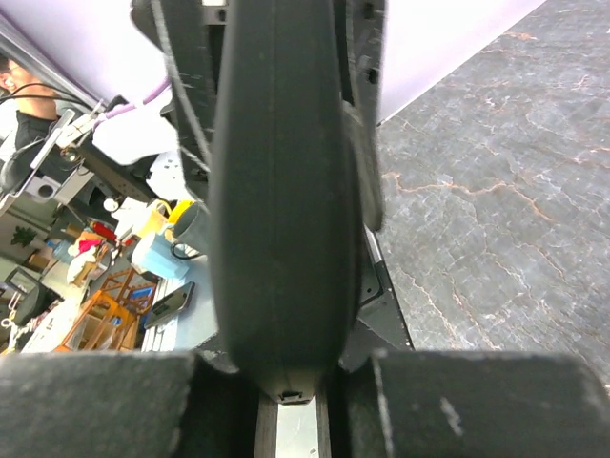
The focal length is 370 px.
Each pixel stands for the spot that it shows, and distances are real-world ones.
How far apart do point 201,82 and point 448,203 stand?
15.24 inches

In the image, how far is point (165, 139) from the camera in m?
0.409

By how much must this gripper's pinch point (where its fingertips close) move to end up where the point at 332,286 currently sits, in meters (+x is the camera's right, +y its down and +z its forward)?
(0.006, -0.012, -0.093)

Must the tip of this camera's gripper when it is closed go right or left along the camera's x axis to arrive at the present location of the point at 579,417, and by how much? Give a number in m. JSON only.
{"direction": "right", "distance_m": 0.025}

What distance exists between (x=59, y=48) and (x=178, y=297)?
50.3cm

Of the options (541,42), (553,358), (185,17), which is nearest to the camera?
(553,358)

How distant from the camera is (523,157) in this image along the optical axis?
0.439 meters

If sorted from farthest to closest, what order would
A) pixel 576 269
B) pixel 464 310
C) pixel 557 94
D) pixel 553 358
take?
pixel 557 94 > pixel 464 310 > pixel 576 269 > pixel 553 358

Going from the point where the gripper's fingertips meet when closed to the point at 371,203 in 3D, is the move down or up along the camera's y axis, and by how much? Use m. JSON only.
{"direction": "up", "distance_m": 0.033}

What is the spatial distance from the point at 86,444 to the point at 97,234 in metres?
4.731

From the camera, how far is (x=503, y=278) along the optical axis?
37.9cm

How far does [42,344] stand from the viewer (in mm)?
2144

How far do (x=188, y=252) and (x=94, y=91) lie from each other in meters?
0.378

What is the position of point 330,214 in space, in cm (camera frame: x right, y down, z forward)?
(0.4, -0.2, 5.6)

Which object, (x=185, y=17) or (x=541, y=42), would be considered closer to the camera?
(x=185, y=17)

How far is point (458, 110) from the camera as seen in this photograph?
56.0 cm

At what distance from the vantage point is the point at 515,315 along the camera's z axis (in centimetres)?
35.2

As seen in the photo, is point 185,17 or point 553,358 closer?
point 553,358

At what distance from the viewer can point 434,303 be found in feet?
1.364

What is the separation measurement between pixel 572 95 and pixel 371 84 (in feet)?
1.277

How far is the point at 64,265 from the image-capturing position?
455.1cm

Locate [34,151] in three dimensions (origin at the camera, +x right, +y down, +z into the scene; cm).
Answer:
(-42.0, -12.3, 57.7)

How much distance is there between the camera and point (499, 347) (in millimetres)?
346

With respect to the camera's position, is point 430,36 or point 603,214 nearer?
point 603,214

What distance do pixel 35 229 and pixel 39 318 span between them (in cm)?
294.8

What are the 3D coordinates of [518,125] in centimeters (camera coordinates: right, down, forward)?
(27.5, -13.3, 47.0)

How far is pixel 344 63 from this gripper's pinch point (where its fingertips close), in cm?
11.0
